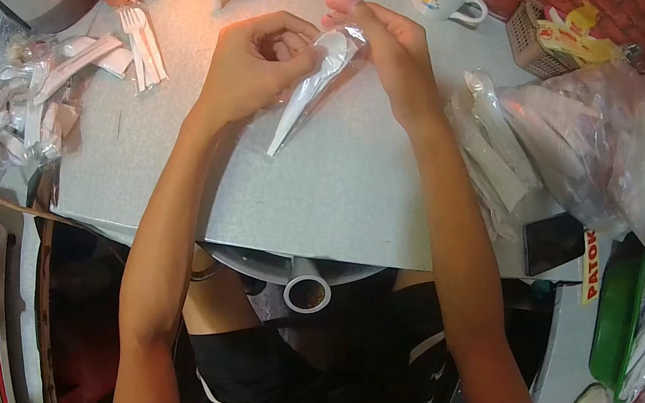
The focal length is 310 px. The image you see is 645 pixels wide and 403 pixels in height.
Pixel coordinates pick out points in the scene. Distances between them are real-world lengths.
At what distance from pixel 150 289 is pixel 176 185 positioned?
0.354 ft

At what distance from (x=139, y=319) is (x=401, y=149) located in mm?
347

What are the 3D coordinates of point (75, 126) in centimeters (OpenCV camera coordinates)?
(-32.3, -10.5, 29.9)

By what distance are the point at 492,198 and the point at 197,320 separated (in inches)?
18.03

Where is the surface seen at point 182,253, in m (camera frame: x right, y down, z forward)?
(-0.138, 0.051, 0.276)

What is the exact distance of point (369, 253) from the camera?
1.104ft

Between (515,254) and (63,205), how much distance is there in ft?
1.97

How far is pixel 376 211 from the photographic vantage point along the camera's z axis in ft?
1.12

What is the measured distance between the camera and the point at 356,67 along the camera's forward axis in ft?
1.17

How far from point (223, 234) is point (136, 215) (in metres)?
0.11

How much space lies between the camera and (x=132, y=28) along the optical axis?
314 mm

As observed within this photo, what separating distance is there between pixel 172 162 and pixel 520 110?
1.417 ft

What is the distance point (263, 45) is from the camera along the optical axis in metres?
0.27

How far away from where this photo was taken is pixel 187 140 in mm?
260

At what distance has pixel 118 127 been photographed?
0.31m

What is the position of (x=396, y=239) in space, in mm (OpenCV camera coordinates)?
(86, 43, 343)

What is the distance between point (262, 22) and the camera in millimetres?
234

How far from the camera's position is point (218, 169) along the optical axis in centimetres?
31.1
